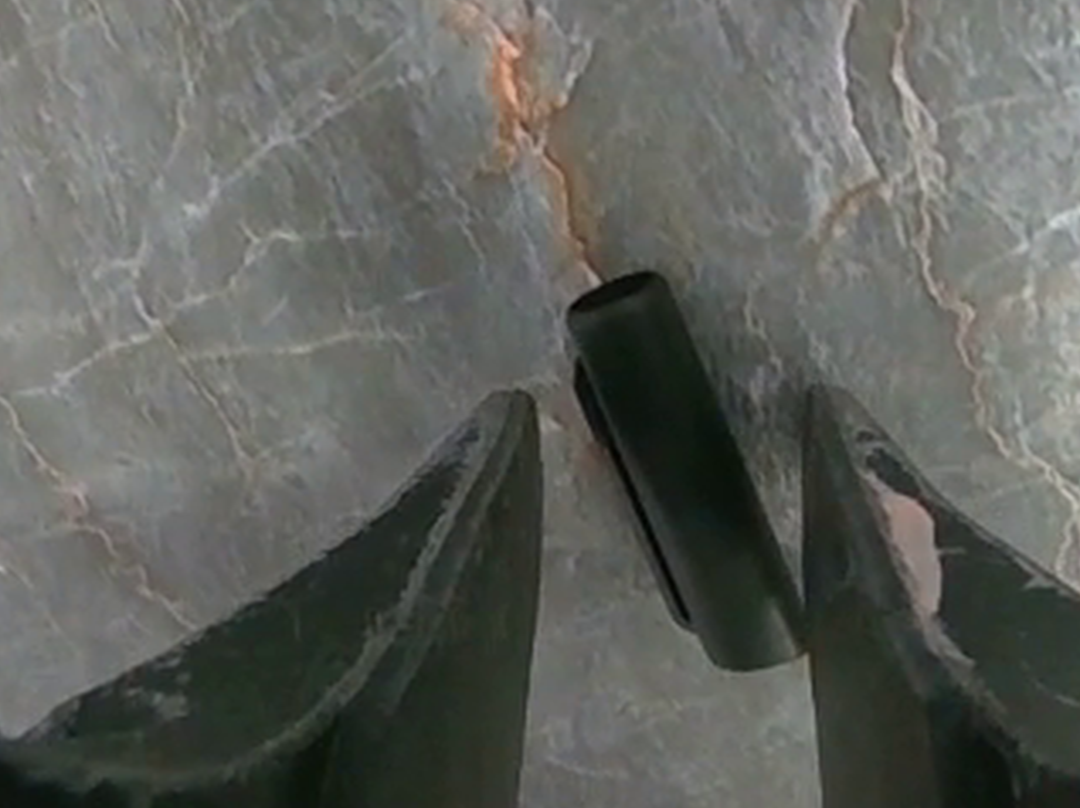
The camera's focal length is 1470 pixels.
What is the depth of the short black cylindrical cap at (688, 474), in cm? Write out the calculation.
Real size ≈ 1.2 cm
Endpoints: (628, 500), (741, 453)
Size in pixels = sqrt((741 - 628)^2 + (500 - 453)^2) = 122 px
Distance = focal length * real size / size in pixels = 1470 * 1.2 / 122 = 14.5 cm
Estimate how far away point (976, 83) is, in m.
0.140
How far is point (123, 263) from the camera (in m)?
0.158
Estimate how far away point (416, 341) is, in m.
0.156
